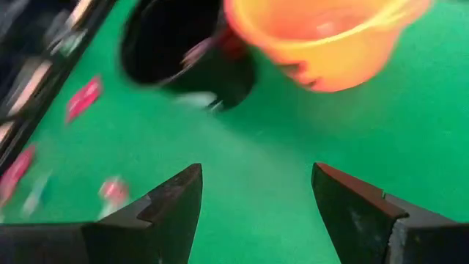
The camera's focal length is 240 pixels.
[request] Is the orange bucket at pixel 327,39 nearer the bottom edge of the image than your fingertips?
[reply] no
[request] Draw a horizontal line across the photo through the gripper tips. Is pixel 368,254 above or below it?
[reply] below
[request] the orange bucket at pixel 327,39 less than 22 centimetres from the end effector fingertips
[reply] yes
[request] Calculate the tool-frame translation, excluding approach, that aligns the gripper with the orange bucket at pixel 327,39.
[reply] 4.6 centimetres to the right; 5.8 centimetres up
